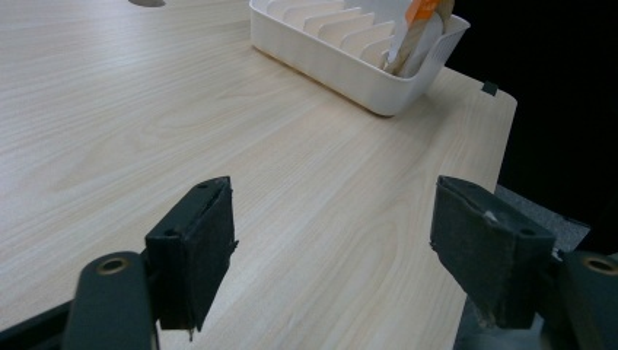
Point 353,181 from point 53,82, distance, in inches?
10.7 inches
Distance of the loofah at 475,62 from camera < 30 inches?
Not in the image
Which one is closer to the lens, point 357,175 or point 461,270, in this image?
Point 461,270
